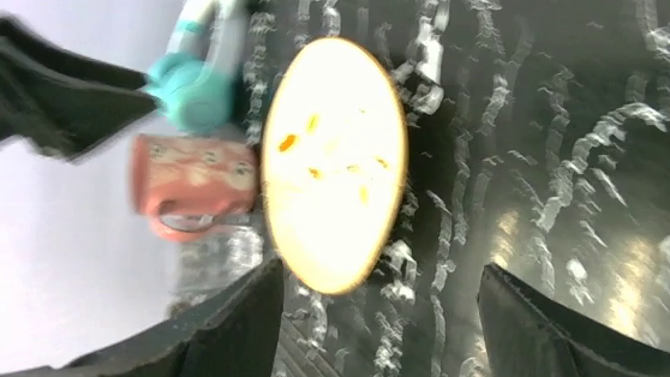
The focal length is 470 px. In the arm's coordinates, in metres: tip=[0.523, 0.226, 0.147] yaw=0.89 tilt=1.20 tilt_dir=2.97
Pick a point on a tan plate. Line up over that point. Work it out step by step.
Tan plate: pixel (334, 157)
Where the gripper would land: (589, 259)
Gap right in the image ≈ -0.213 m
Gap up in the image ≈ 0.081 m
Image right, in the arm's axes = (cos(yaw), sin(yaw)) = (cos(0.89), sin(0.89)) = (0.629, 0.777)
Image up, in the arm's axes = (-sin(yaw), cos(yaw)) = (-0.777, 0.629)
Move = gap right * image right + gap up * image up = -0.213 * (0.629, 0.777) + 0.081 * (-0.777, 0.629) = (-0.197, -0.115) m
Goal = tip + move = (0.523, 0.226) + (-0.197, -0.115) = (0.326, 0.111) m
Distance to move = sqrt((-0.197)^2 + (-0.115)^2) = 0.228 m
Lined up before the move (within 0.02 m)? 0.228 >= 0.02, so no
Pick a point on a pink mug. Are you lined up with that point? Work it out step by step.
Pink mug: pixel (192, 181)
Where the gripper would land: (589, 259)
Gap right in the image ≈ -0.380 m
Gap up in the image ≈ 0.074 m
Image right, in the arm's axes = (cos(yaw), sin(yaw)) = (cos(0.89), sin(0.89)) = (0.629, 0.777)
Image up, in the arm's axes = (-sin(yaw), cos(yaw)) = (-0.777, 0.629)
Move = gap right * image right + gap up * image up = -0.380 * (0.629, 0.777) + 0.074 * (-0.777, 0.629) = (-0.297, -0.249) m
Goal = tip + move = (0.523, 0.226) + (-0.297, -0.249) = (0.226, -0.023) m
Distance to move = sqrt((-0.297)^2 + (-0.249)^2) = 0.388 m
Lined up (within 0.02 m)? 0.388 >= 0.02, so no
